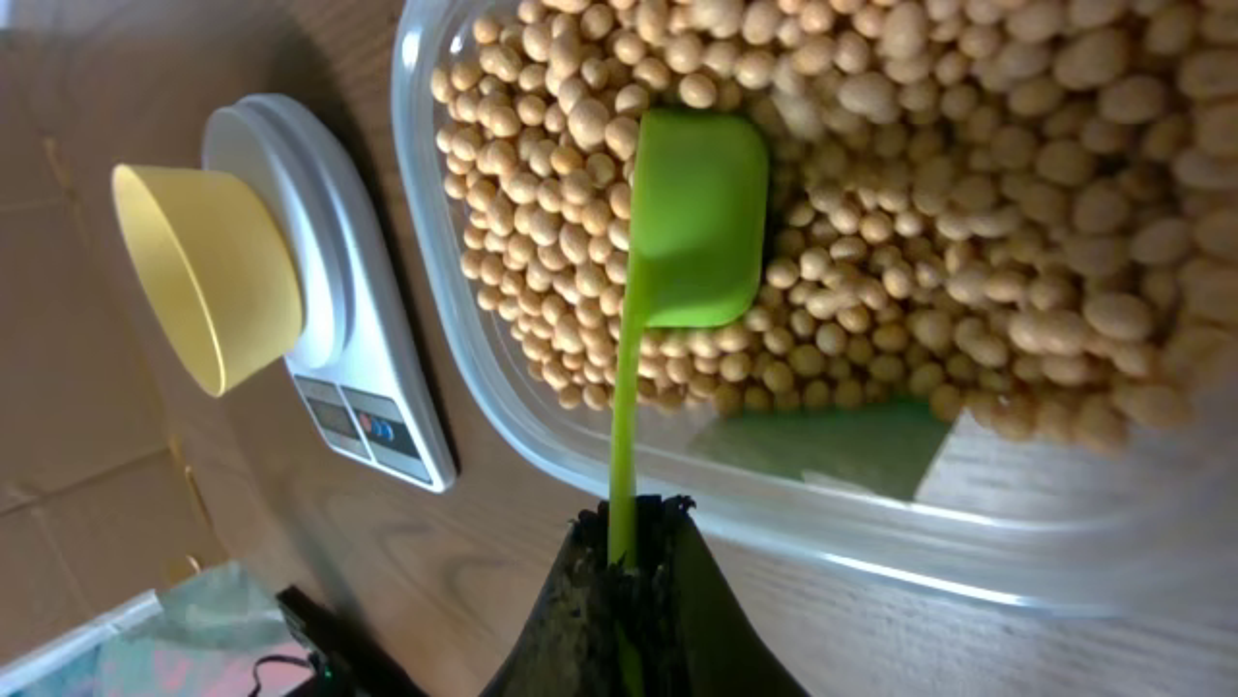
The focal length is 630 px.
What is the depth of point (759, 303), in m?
0.126
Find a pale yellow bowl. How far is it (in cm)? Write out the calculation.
Position in the image: (204, 241)
Endpoints: (166, 169), (264, 365)
Size in pixels = sqrt((264 - 166)^2 + (365 - 169)^2) = 219 px
True size ≈ 9.8 cm
Depth = focal length * true size / size in pixels = 630 * 9.8 / 219 = 28.2 cm
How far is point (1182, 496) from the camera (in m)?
0.074
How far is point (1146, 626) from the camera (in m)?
0.143
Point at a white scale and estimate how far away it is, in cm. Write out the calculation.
Position in the image: (354, 366)
Endpoints: (250, 98), (410, 482)
Size in pixels = sqrt((410 - 250)^2 + (482 - 98)^2) = 416 px
True size ≈ 21.6 cm
Depth = focal length * true size / size in pixels = 630 * 21.6 / 416 = 32.7 cm
